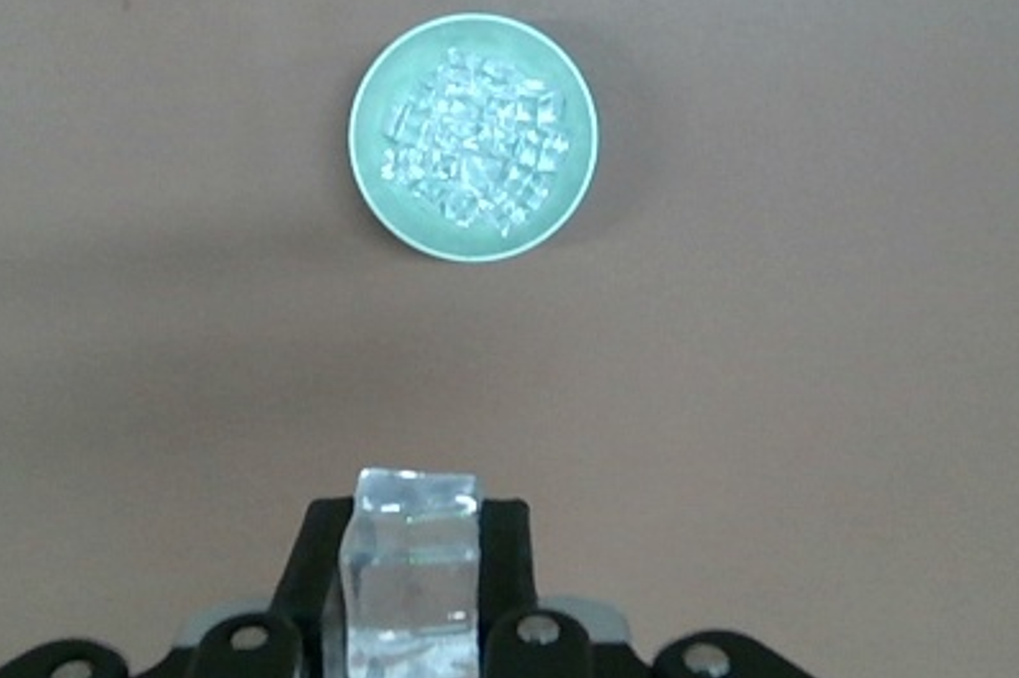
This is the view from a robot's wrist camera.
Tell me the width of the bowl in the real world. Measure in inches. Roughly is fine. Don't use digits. Five inches
